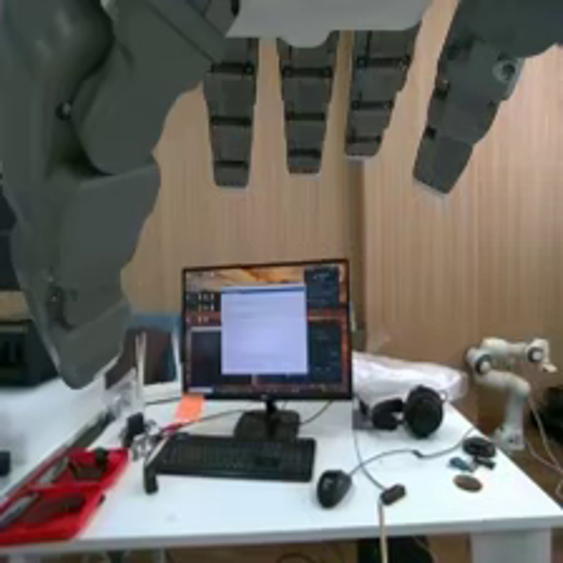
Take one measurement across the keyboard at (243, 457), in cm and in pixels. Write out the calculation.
Physical size ≈ 42.1 cm
Edges: (160, 453), (313, 462)
Size in the image = √((313 - 160)² + (462 - 453)²) = 153 px
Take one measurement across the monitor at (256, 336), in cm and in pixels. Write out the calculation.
Physical size ≈ 51.0 cm
Edges: (185, 339), (348, 333)
Size in the image = √((348 - 185)² + (339 - 333)²) = 163 px
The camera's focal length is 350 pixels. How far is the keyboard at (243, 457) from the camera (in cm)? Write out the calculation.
Distance from the camera = focal length · physical size / size in the image = 350 · 42.1 / 153 = 96.3 cm
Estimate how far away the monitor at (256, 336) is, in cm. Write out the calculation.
Distance from the camera = focal length · physical size / size in the image = 350 · 51.0 / 163 = 109.5 cm
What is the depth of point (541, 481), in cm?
214.2
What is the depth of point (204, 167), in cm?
268.3
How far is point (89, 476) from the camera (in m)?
0.863
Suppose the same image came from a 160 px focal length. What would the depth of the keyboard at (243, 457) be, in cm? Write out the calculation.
Distance from the camera = focal length · physical size / size in the image = 160 · 42.1 / 153 = 44.0 cm
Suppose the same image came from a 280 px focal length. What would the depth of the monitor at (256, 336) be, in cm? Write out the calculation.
Distance from the camera = focal length · physical size / size in the image = 280 · 51.0 / 163 = 87.6 cm
